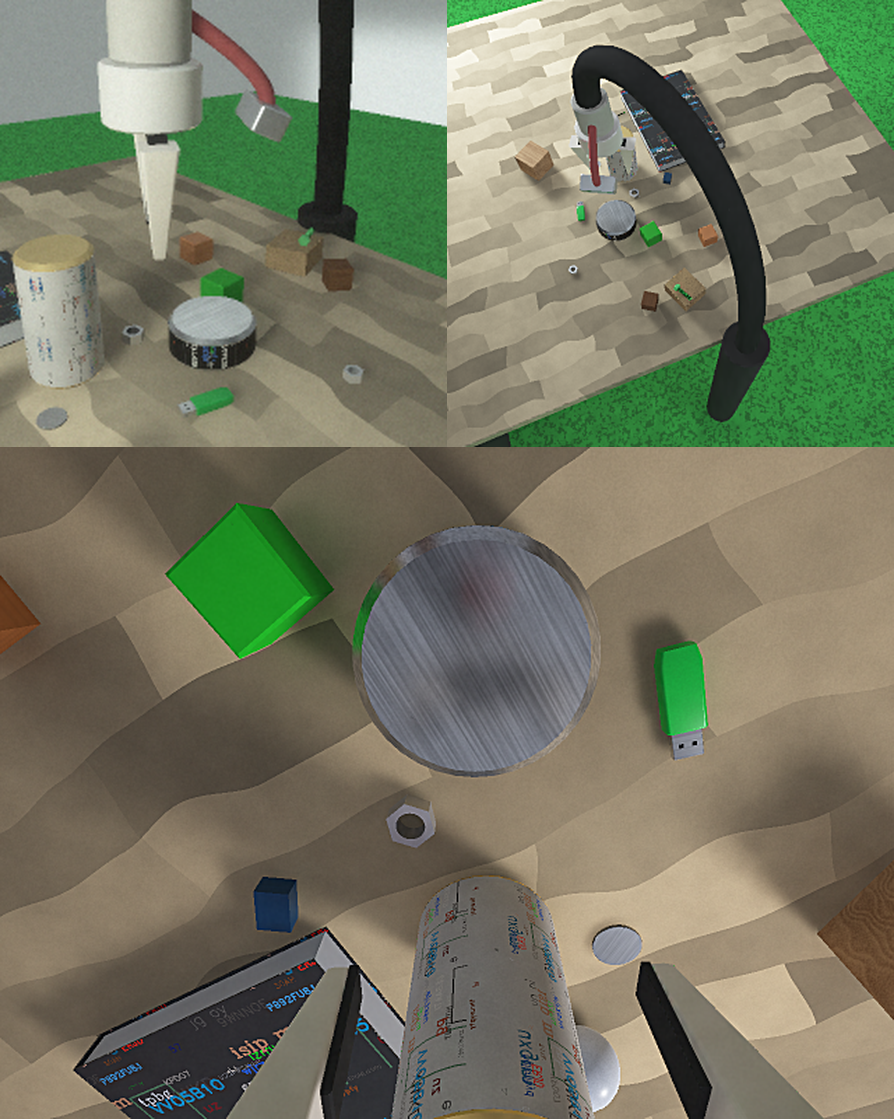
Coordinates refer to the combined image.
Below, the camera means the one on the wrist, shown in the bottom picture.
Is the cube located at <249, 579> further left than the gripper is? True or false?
True.
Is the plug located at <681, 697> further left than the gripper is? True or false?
False.
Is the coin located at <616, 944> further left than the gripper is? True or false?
False.
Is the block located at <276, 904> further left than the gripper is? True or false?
True.
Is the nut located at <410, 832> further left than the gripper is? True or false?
True.
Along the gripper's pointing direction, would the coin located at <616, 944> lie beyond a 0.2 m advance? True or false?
False.
